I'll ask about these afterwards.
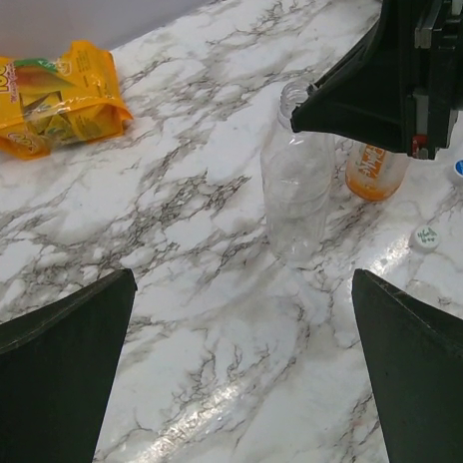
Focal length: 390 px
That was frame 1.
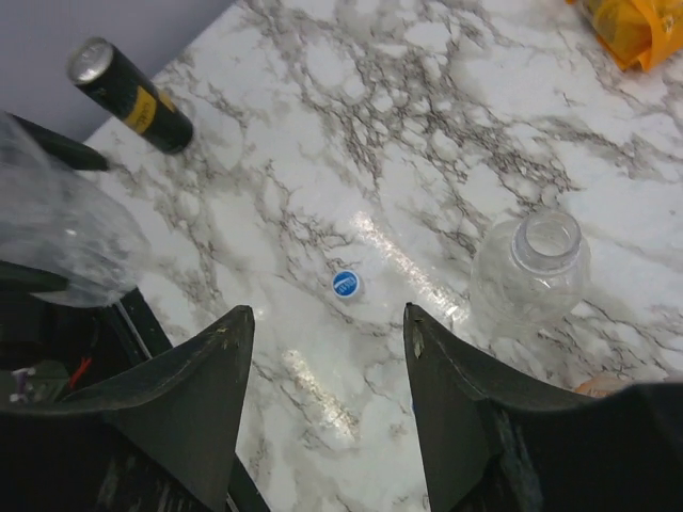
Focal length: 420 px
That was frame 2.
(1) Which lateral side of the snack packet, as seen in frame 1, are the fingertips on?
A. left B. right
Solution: B
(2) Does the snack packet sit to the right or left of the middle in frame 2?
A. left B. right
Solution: B
